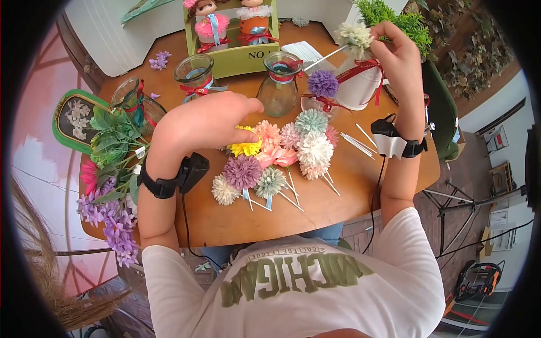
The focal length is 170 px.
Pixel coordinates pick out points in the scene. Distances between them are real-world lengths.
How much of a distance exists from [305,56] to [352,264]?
20.87 inches

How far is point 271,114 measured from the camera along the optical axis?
372 millimetres

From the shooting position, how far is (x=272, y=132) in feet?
1.09

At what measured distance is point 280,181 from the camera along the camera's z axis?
306 mm

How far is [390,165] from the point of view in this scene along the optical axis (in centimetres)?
27.7

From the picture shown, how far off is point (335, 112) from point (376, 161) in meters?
0.16

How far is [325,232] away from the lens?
54.9 centimetres

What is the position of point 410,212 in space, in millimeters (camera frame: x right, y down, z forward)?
(247, 81, 241)

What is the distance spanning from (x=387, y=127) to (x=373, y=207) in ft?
0.67

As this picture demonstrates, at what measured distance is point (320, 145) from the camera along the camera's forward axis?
0.28 meters

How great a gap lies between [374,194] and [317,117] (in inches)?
8.55

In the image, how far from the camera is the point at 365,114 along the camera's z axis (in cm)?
44.7

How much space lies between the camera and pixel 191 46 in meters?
0.28

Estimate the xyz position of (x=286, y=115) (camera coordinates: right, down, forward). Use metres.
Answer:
(0.022, -0.120, 0.382)

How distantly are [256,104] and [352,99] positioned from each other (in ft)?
0.95

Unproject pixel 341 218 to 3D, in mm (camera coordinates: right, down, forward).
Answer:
(140, 109, 344)

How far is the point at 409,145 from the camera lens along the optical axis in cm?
20.1
